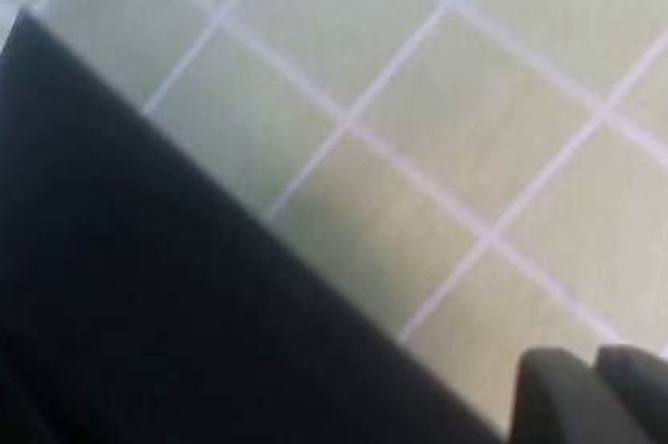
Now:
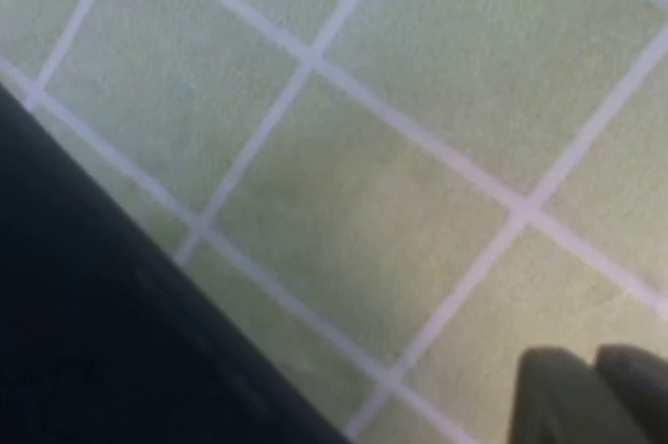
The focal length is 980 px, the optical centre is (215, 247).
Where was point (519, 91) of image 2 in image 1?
[491, 156]
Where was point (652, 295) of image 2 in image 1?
[571, 300]
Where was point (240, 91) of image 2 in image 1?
[293, 138]
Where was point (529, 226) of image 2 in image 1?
[491, 248]
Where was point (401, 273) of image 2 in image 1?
[399, 275]
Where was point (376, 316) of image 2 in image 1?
[378, 306]
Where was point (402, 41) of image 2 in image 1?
[414, 115]
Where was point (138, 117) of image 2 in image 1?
[212, 150]
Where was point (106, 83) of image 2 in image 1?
[189, 124]
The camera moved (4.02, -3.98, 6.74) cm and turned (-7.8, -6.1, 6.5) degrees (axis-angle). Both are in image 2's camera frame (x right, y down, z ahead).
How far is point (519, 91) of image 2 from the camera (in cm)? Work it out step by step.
Same point in image 1: (491, 156)
Lens distortion: small
Without the rotation = (491, 156) rotated by (7.8, 6.1, -6.5) degrees = (595, -26)
Disparity in y = -26 - 91 = -117 px
Pixels from centre = -26 - 247 = -273 px
Depth = (focal length * move down - pixels from centre * move ahead) / disparity = (980 * (-3.98) - (-273) * 6.74) / (-117) = (-3900.4 - (-1840.02)) / (-117) = -2060.38 / (-117) = 17.6 cm
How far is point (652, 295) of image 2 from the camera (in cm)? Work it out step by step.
Same point in image 1: (571, 300)
Lens distortion: small
Without the rotation = (571, 300) rotated by (7.8, 6.1, -6.5) degrees = (693, 117)
Disparity in y = 117 - 295 = -178 px
Pixels from centre = 117 - 247 = -130 px
Depth = (focal length * move down - pixels from centre * move ahead) / disparity = (980 * (-3.98) - (-130) * 6.74) / (-178) = (-3900.4 - (-876.2)) / (-178) = -3024.2 / (-178) = 17.0 cm
